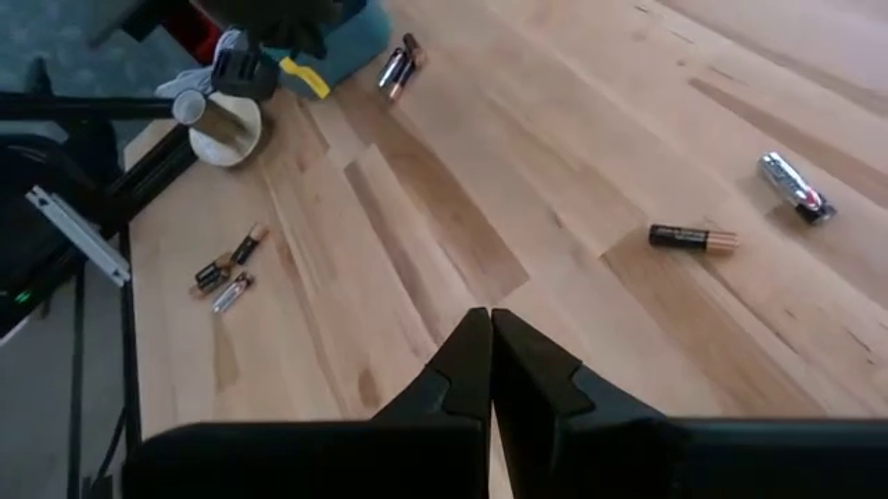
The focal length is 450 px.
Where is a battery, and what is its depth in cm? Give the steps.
Location: (815, 209)
Opposite edges: (762, 156), (825, 219)
Size in pixels = √((825 − 762)² + (219 − 156)²) = 89 px
True size ≈ 5.2 cm
Depth = focal length × true size / size in pixels = 450 × 5.2 / 89 = 26.3 cm
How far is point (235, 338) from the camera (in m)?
0.44
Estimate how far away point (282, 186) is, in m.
0.50
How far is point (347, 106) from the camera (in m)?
0.51
